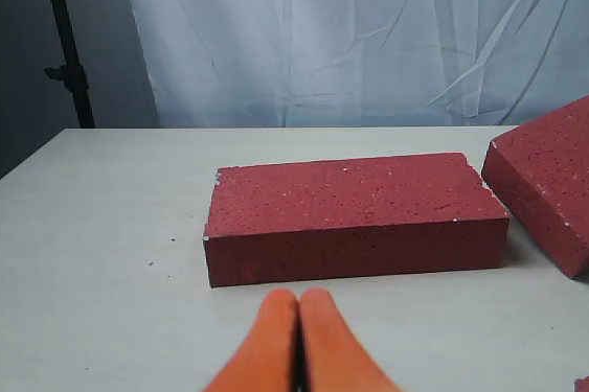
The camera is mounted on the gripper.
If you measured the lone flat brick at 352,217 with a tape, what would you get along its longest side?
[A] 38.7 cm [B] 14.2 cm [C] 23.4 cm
[C] 23.4 cm
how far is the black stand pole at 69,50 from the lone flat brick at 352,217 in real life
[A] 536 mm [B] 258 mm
[A] 536 mm
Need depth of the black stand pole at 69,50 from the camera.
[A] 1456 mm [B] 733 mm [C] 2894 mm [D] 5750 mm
[B] 733 mm
